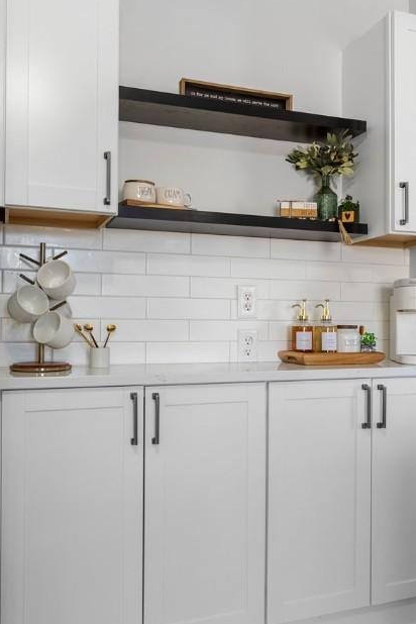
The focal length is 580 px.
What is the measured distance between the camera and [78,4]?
194 centimetres

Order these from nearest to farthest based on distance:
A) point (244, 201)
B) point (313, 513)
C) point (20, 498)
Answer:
point (20, 498) → point (313, 513) → point (244, 201)

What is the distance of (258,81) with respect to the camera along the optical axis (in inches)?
99.9

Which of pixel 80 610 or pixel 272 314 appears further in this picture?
pixel 272 314

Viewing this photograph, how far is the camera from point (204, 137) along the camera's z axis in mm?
2455

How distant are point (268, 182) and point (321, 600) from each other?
5.54 feet

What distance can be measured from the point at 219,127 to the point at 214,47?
14.3 inches

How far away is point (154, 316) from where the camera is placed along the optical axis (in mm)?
2355

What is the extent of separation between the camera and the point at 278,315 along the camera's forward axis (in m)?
2.54

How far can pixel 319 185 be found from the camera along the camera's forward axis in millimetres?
2623

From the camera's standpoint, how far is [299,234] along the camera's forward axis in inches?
97.1

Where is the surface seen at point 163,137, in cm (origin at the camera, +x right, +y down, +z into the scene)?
(-19, -72, 239)

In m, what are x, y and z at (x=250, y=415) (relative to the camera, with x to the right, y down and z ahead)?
(0.15, 0.36, 2.02)

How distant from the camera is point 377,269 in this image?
8.90ft

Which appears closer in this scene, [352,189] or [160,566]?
[160,566]

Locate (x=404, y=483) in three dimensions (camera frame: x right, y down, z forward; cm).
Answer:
(77, 67, 224)

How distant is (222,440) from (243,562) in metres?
0.43

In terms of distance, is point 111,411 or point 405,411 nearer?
point 111,411

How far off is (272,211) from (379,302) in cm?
68

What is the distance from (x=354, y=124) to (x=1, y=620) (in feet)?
7.34

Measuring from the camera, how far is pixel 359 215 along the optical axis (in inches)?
99.7

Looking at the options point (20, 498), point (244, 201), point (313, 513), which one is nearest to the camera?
point (20, 498)

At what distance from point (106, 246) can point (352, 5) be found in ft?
5.41
